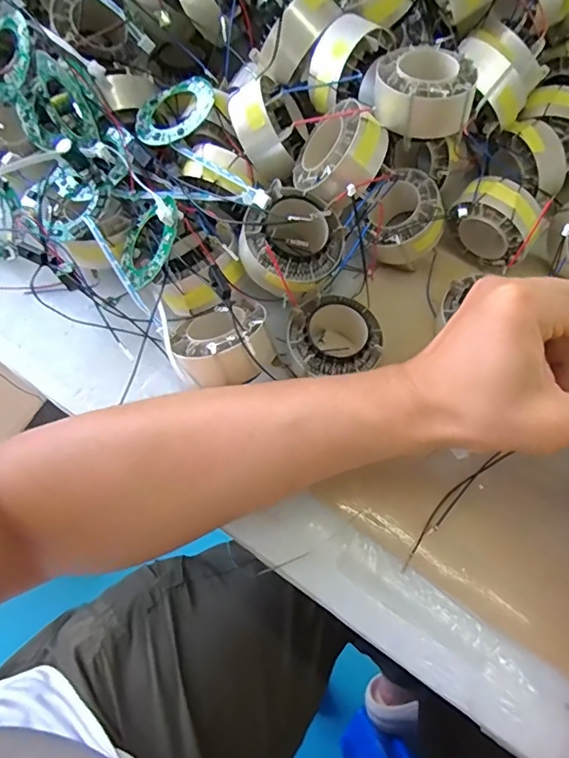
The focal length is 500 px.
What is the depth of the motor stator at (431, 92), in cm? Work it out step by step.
Edge pixels: (374, 92), (475, 92)
Physical size ~ 6.8 cm
Size in the image = 475 - 374 = 101 px
Distance from the camera = focal length * physical size / size in the image = 500 * 6.8 / 101 = 33.7 cm
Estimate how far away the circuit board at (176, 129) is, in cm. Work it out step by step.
Edge pixels: (137, 138), (213, 87)
Physical size ~ 6.9 cm
Size in the image = sqrt((213 - 137)**2 + (138 - 87)**2) = 92 px
Distance from the camera = focal length * physical size / size in the image = 500 * 6.9 / 92 = 37.5 cm
